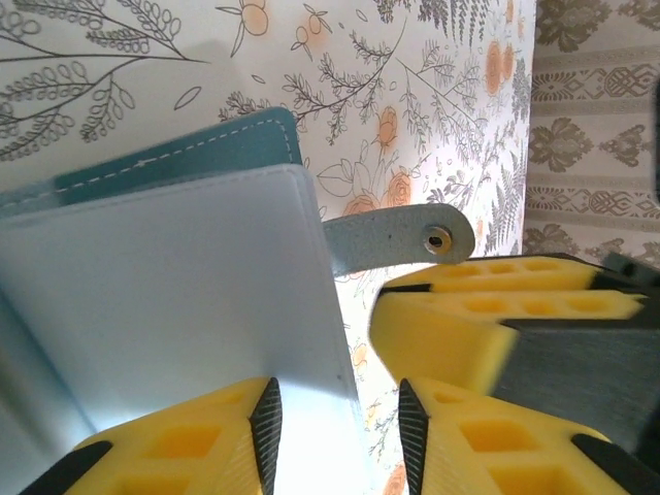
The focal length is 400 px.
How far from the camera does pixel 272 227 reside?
7.7cm

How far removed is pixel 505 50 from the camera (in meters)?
0.337

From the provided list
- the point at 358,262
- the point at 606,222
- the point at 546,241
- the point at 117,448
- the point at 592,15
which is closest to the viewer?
the point at 117,448

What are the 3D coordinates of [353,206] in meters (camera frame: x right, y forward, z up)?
(0.009, 0.189, 0.019)

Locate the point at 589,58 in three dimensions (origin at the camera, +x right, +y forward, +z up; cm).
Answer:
(28.2, 43.8, 20.9)

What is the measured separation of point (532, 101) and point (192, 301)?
528 mm

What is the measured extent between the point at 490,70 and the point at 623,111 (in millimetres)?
233

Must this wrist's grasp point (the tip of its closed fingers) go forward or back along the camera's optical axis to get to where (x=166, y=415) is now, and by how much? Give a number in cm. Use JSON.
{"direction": "back", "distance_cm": 2.2}

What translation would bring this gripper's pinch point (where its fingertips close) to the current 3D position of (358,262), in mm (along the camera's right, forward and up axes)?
(6, 29, 30)

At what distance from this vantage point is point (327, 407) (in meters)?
0.097

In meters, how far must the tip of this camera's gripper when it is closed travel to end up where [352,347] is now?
0.114

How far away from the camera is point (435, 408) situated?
72mm

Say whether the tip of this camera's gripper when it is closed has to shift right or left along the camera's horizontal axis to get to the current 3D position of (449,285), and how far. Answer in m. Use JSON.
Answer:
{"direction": "right", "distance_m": 0.031}

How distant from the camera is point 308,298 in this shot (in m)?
0.084

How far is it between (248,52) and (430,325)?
100mm

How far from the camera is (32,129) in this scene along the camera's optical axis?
85 millimetres

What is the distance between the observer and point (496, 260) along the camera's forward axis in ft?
0.434

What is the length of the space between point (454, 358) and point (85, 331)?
0.275 ft

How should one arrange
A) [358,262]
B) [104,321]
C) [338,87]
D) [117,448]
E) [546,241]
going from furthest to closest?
[546,241] > [338,87] > [358,262] > [104,321] > [117,448]

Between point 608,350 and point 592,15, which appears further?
point 592,15

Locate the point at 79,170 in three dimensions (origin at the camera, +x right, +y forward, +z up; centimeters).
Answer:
(-6.0, 9.3, 1.8)

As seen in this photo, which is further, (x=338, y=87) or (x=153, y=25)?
(x=338, y=87)

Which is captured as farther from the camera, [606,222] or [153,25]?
[606,222]

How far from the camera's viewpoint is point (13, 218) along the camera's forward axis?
0.259 feet

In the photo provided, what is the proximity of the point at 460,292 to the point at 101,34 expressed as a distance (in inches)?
4.38

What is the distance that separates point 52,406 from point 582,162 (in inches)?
21.80

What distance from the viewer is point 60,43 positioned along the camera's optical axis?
87 mm
